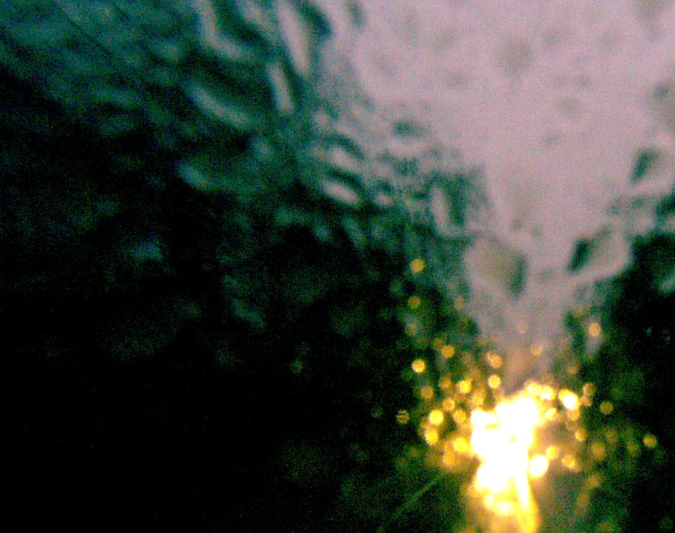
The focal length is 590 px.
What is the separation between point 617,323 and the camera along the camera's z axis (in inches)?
2540

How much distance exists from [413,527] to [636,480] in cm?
605

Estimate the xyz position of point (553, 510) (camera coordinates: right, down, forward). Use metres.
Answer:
(3.18, 3.66, 8.27)

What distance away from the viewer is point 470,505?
367 inches

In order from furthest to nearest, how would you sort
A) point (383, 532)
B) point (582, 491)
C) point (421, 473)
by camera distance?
point (421, 473), point (582, 491), point (383, 532)

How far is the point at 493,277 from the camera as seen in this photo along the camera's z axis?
35.9 m

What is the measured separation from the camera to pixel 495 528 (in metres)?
7.26

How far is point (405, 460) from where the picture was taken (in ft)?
30.3

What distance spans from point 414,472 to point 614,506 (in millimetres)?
8033

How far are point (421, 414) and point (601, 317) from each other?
2384cm

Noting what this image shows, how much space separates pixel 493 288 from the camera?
119 feet

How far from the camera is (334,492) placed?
361 inches

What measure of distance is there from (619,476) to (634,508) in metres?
4.43

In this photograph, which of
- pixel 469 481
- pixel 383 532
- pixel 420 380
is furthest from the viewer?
pixel 420 380

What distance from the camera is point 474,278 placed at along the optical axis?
3755cm

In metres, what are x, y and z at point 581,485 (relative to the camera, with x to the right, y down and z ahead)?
(4.67, 4.20, 10.62)

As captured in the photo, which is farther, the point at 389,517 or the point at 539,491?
the point at 539,491

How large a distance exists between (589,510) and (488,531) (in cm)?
184

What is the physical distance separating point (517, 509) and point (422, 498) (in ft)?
8.44

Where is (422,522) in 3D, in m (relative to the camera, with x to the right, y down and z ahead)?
(1.08, 3.63, 8.15)

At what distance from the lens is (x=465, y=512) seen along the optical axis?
28.7 feet

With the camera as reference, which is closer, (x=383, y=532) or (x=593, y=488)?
(x=383, y=532)

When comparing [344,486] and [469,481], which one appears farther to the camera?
[469,481]
